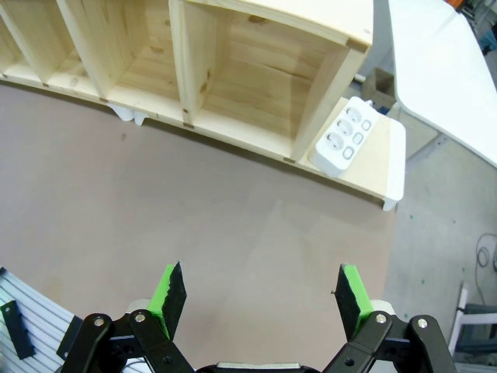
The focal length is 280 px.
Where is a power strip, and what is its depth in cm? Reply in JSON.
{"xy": [345, 140], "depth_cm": 48.8}
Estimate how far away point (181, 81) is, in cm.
38.0
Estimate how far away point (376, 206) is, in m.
0.550
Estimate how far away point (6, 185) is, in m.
0.462
